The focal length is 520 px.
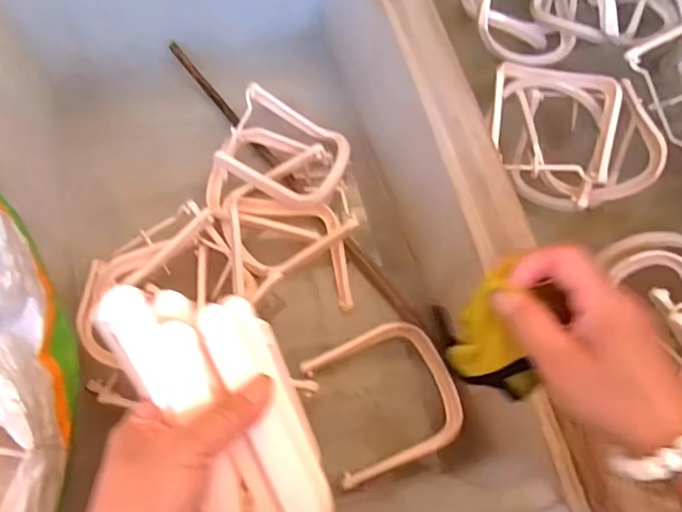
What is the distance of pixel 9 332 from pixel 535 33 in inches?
32.83

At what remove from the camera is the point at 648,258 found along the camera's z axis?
0.665 meters

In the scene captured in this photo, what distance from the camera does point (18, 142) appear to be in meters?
0.712

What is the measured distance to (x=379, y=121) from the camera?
0.822 m

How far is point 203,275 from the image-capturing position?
2.435 ft

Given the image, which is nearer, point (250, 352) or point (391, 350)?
point (250, 352)

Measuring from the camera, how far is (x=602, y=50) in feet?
3.070

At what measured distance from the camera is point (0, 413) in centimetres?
38.6

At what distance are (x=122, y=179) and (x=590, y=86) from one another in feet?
2.544

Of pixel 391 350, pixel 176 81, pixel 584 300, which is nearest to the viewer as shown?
pixel 584 300

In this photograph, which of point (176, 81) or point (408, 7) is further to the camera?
point (176, 81)

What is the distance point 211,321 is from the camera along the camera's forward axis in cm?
30.5

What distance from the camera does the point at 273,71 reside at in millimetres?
1000

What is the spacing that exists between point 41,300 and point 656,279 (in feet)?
2.250

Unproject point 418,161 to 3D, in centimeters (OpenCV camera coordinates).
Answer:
(10.2, -12.7, 70.8)

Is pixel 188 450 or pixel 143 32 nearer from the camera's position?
pixel 188 450

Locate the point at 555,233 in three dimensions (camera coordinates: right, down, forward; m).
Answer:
(0.329, -0.035, 0.824)

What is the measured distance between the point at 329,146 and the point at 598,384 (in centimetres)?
64.8

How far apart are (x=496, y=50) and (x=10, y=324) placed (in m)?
0.749

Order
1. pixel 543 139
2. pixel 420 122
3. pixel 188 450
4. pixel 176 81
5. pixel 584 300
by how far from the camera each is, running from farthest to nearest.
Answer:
pixel 176 81, pixel 543 139, pixel 420 122, pixel 584 300, pixel 188 450

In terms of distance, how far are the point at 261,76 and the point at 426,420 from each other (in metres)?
0.690

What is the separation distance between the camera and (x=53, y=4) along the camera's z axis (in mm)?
747

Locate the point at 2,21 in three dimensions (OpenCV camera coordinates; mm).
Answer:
(-462, -320, 688)
